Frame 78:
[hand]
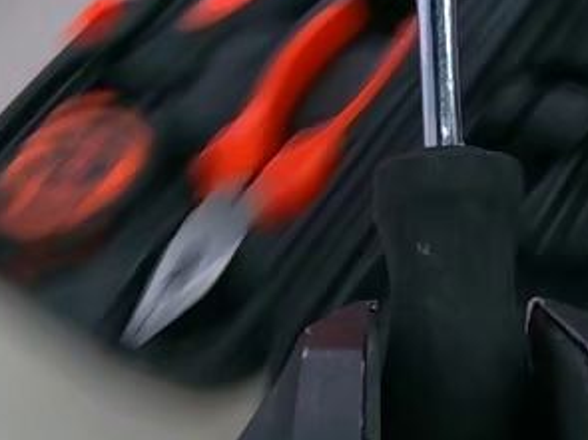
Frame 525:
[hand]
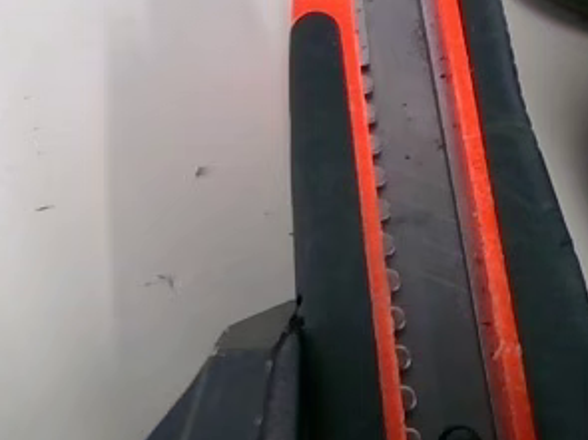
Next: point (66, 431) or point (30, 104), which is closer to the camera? The nearer one is point (66, 431).
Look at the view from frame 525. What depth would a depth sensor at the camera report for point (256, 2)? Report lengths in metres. It's 0.150 metres away.
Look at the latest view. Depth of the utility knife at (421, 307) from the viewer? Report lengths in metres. 0.090 metres, roughly.
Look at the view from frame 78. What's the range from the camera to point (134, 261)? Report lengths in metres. Point (134, 261) sits about 0.233 metres away.
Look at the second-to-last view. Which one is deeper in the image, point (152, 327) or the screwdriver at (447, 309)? Point (152, 327) lies farther out.
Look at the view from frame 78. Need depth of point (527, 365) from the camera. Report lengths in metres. Maybe 0.090 metres.
